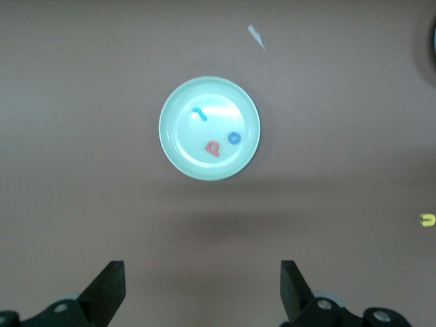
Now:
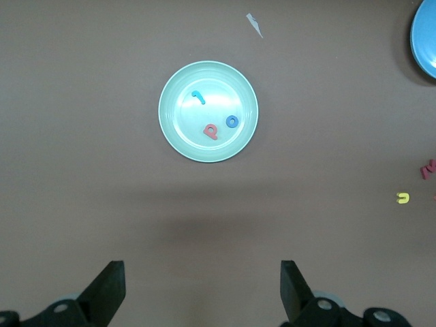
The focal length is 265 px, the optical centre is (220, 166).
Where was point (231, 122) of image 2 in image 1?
[234, 138]
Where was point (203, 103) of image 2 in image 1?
[204, 120]
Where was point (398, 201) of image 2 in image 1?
[423, 223]
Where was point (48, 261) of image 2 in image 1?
[60, 272]
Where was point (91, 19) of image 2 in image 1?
[95, 41]
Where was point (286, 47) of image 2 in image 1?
[291, 58]
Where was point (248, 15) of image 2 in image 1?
[249, 27]
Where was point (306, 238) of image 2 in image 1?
[315, 259]
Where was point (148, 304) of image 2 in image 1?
[154, 318]
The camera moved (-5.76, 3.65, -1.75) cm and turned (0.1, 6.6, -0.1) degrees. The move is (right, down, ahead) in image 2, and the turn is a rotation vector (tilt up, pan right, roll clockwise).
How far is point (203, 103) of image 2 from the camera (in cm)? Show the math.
Same point in image 1: (204, 120)
Lens distortion: small
Without the rotation = (204, 120) rotated by (-0.1, -6.6, 0.1) degrees = (173, 120)
Parallax in x = 173 - 203 = -30 px
Pixels from centre = 173 - 220 = -47 px
Depth = (focal length * move right - pixels from centre * move ahead) / parallax = (265 * (-5.76) - (-47) * (-1.75)) / (-30) = (-1526.4 - 82.25) / (-30) = -1608.65 / (-30) = 53.6 cm
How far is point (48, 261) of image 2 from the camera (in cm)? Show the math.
Same point in image 1: (60, 272)
Lens distortion: small
Without the rotation = (60, 272) rotated by (-0.1, -6.6, 0.1) degrees = (15, 281)
Parallax in x = 15 - 48 = -33 px
Pixels from centre = 15 - 220 = -205 px
Depth = (focal length * move right - pixels from centre * move ahead) / parallax = (265 * (-5.76) - (-205) * (-1.75)) / (-33) = (-1526.4 - 358.75) / (-33) = -1885.15 / (-33) = 57.1 cm
